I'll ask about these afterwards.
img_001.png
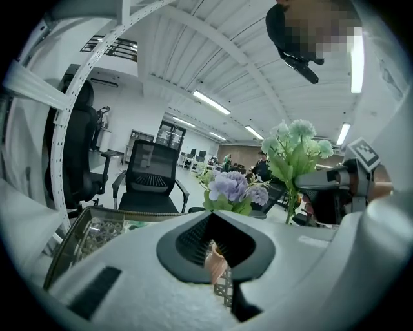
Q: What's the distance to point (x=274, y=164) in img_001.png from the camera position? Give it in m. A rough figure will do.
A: 0.2 metres.
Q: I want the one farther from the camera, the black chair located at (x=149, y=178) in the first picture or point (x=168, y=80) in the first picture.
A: Point (x=168, y=80) in the first picture.
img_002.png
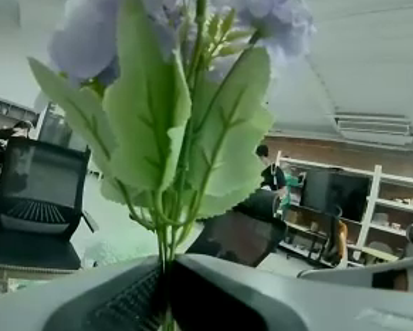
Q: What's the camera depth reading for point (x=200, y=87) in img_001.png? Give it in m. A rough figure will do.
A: 2.4 metres.
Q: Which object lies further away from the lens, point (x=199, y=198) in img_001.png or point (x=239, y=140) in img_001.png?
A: Point (x=239, y=140) in img_001.png.
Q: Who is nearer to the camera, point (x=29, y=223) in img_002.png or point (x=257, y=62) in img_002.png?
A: Point (x=257, y=62) in img_002.png.
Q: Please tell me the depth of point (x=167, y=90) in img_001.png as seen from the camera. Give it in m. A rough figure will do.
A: 2.7 metres.
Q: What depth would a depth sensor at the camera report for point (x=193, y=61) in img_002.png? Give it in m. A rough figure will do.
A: 0.1 metres.
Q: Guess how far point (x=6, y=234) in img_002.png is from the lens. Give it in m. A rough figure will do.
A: 0.8 metres.
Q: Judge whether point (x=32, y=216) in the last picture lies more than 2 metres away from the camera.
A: Nope.
